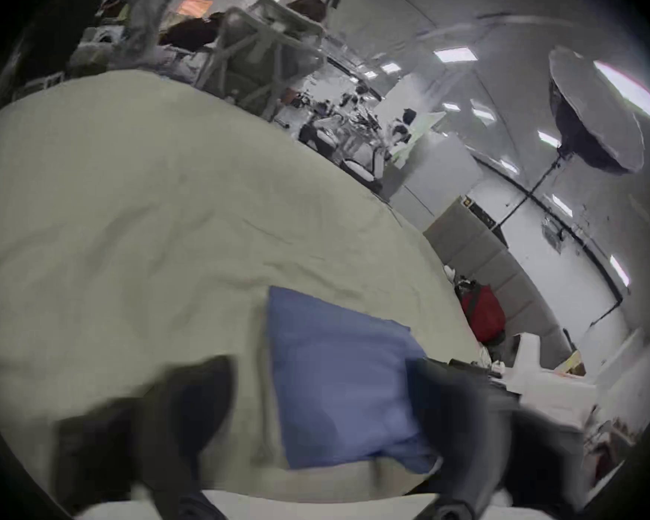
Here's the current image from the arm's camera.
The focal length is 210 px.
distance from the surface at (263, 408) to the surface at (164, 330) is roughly 0.10 m
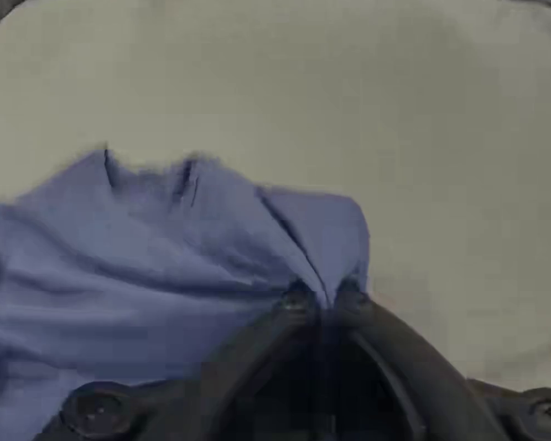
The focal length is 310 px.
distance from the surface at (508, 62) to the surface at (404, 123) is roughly 0.31 m
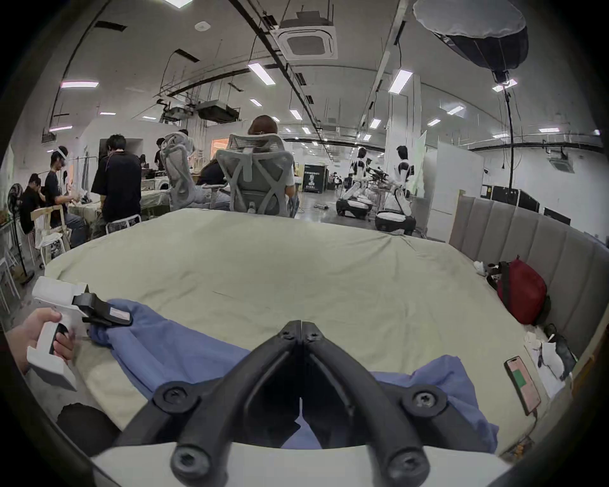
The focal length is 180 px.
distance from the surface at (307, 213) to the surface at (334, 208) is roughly 1.03 m
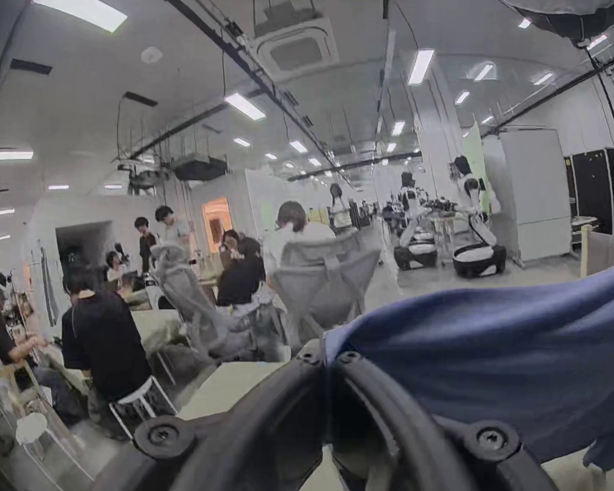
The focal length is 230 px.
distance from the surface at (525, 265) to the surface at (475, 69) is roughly 6.05 m
